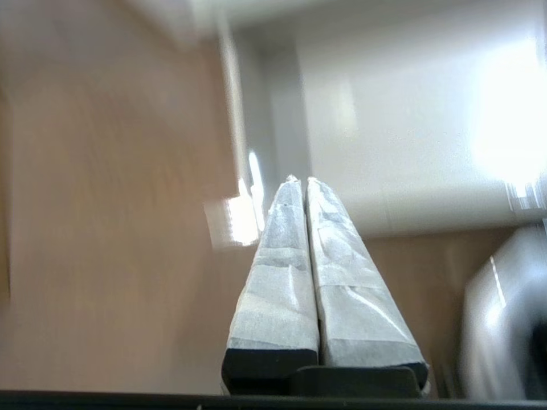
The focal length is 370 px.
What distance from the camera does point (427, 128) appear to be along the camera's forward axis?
608 mm

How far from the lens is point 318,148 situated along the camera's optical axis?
665mm

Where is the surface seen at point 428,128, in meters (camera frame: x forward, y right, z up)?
(0.608, 0.252, 0.124)

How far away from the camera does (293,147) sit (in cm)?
67.9

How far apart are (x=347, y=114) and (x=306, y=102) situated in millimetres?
79

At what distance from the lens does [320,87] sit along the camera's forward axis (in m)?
0.67

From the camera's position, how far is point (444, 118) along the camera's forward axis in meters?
0.60

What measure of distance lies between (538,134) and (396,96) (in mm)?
216

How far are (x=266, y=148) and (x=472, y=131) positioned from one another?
13.14 inches

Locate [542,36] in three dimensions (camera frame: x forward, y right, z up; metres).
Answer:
(0.562, 0.404, 0.254)

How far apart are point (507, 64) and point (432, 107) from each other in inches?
4.78

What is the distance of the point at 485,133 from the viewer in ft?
1.91

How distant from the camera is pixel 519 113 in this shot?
56.8 cm

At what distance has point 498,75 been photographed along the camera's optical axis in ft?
1.90

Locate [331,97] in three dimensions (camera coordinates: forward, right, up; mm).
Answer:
(667, 103, 192)

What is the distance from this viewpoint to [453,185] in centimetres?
58.9
